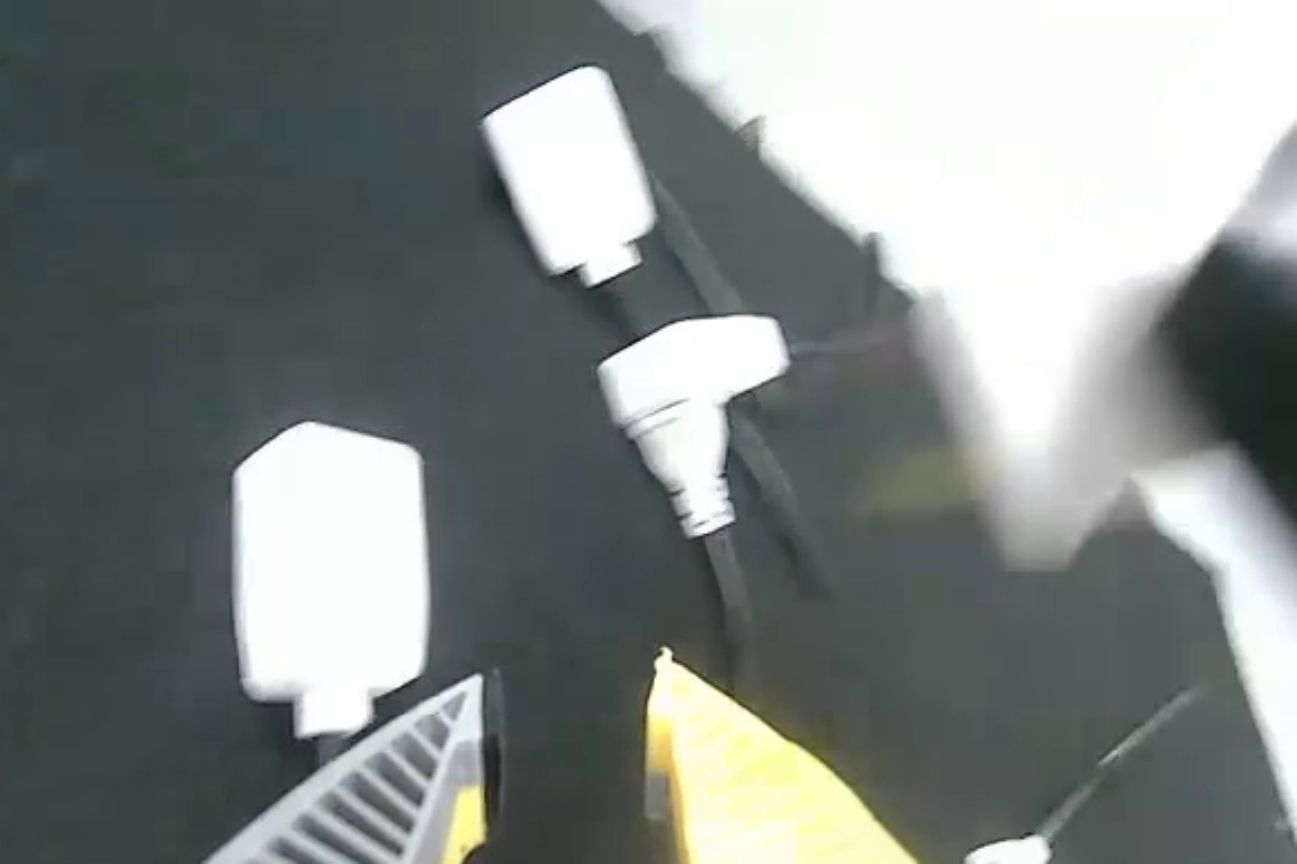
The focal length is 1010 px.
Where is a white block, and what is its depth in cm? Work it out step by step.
Position in the image: (329, 554)
Endpoints: (331, 427), (331, 733)
Span in the image = 733 − 427 = 306 px
Actual span ≈ 5.7 cm
Depth = focal length × actual span / span in the image = 1010 × 5.7 / 306 = 18.8 cm
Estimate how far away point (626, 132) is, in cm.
35.8
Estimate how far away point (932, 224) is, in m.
1.044
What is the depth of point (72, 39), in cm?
21.4
